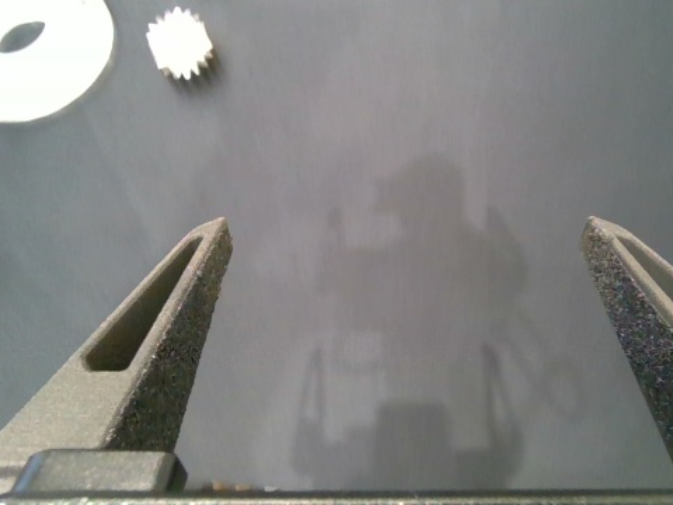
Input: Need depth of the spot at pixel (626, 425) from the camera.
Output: Around 242 mm
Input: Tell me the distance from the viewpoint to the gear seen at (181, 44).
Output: Around 324 mm
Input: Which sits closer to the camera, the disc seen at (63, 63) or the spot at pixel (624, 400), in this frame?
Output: The spot at pixel (624, 400)
